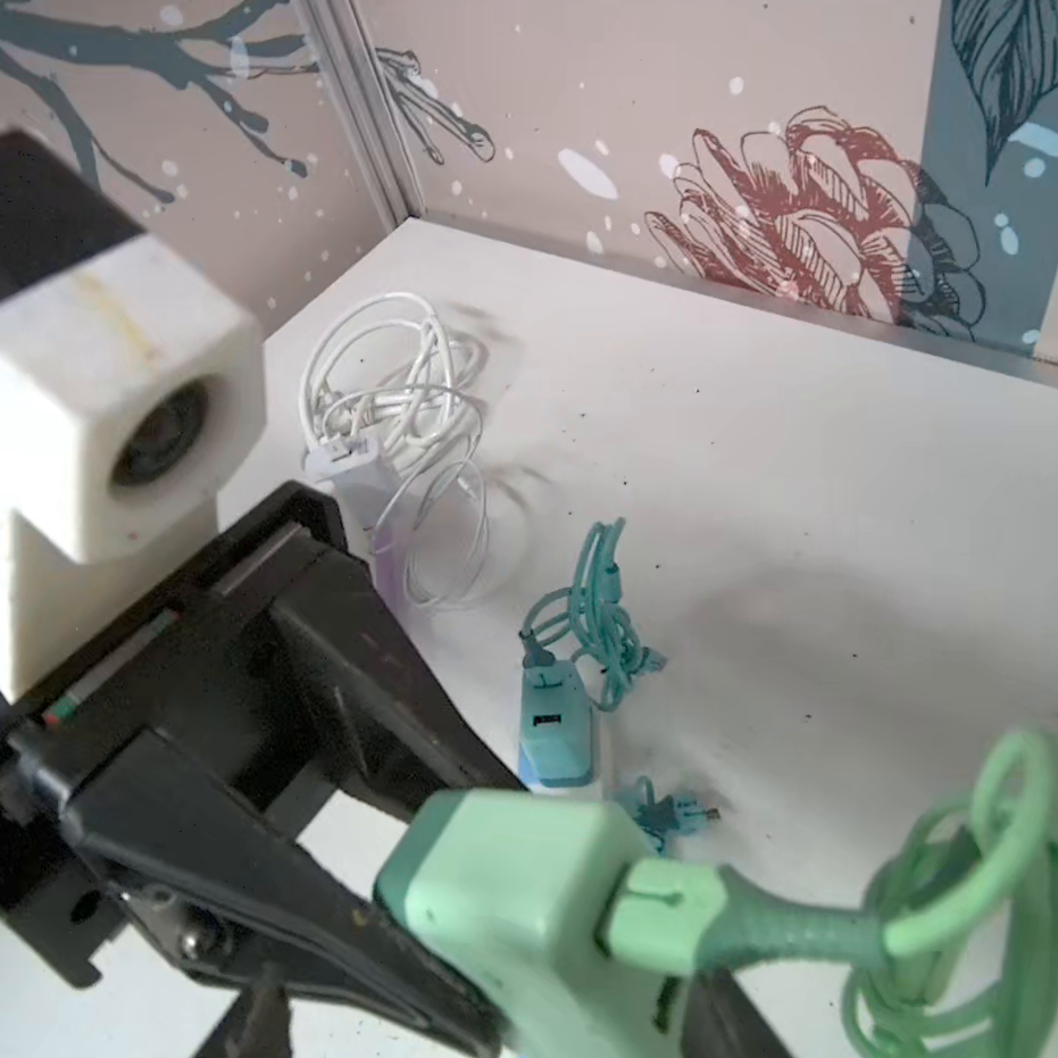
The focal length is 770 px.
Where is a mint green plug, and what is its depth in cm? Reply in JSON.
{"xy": [506, 869], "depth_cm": 11.8}
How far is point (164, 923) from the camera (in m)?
0.154
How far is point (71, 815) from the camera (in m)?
0.128
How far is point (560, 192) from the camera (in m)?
0.700
